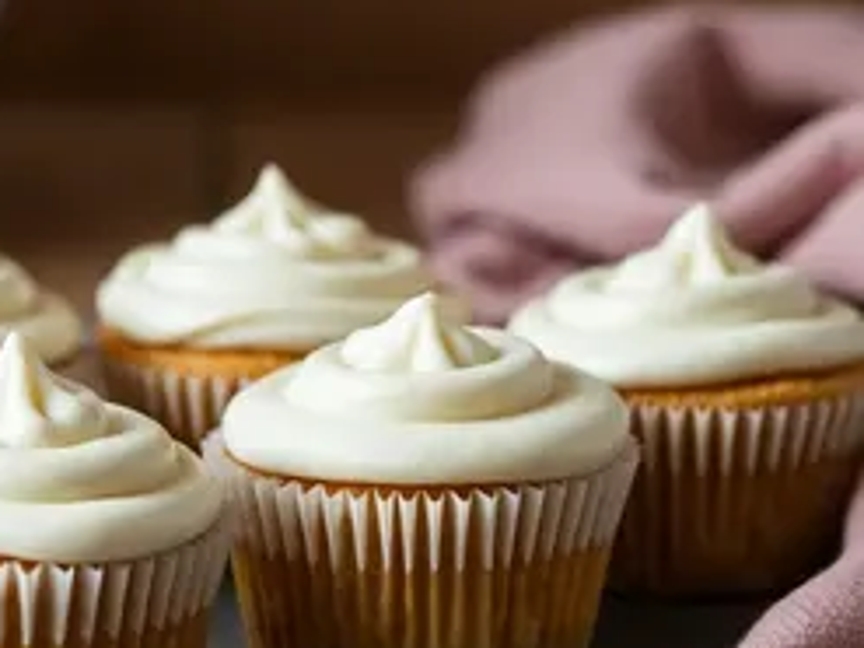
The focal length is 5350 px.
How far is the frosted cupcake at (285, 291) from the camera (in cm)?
93.8
